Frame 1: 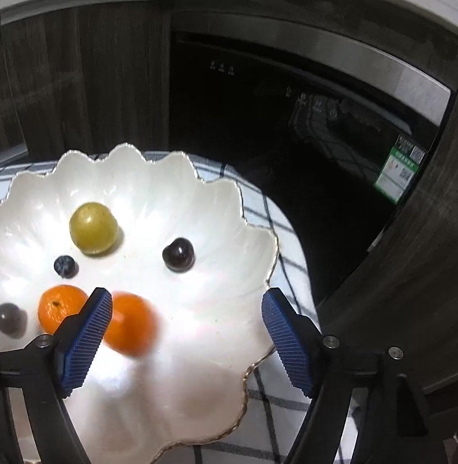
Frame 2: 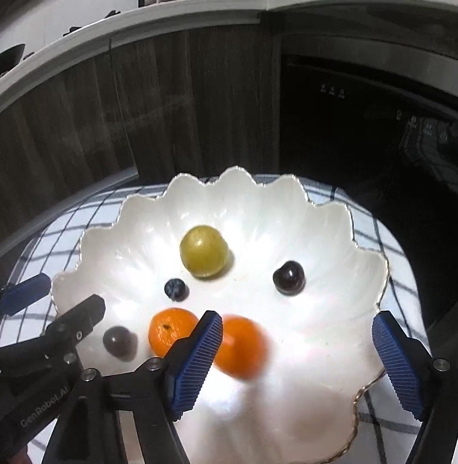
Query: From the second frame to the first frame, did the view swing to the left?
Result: No.
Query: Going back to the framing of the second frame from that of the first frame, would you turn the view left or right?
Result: Left.
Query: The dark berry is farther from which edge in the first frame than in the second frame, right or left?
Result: Right.
